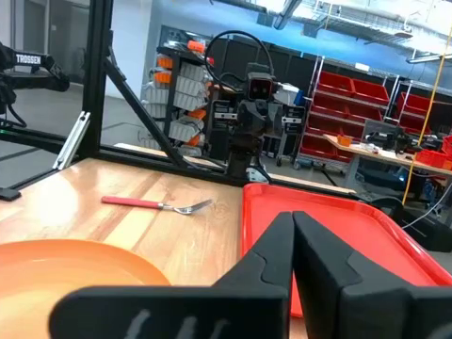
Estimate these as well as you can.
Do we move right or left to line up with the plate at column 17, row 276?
Left

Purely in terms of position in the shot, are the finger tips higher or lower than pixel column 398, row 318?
Higher

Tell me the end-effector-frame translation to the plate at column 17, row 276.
Left by 0.262 m; down by 0.155 m; forward by 0.157 m

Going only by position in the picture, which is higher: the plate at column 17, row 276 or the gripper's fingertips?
The gripper's fingertips

